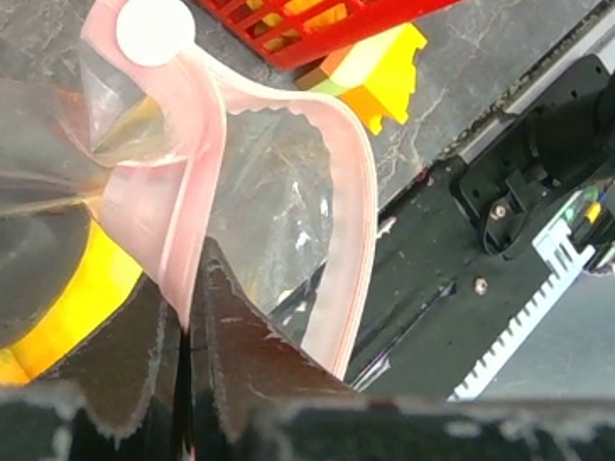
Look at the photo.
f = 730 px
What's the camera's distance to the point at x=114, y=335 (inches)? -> Roughly 3.7 in
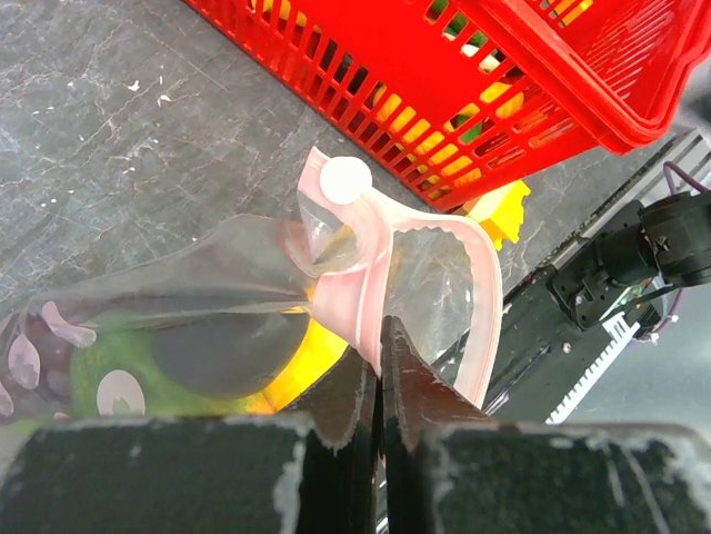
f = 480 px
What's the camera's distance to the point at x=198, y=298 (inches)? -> Roughly 15.0 in
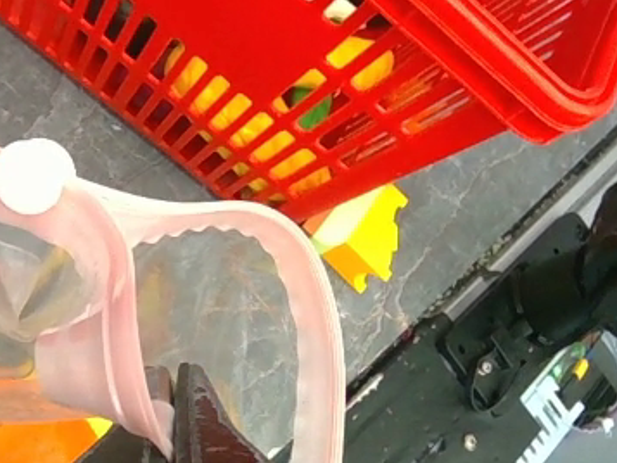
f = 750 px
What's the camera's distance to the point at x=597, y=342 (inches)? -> Roughly 24.8 in
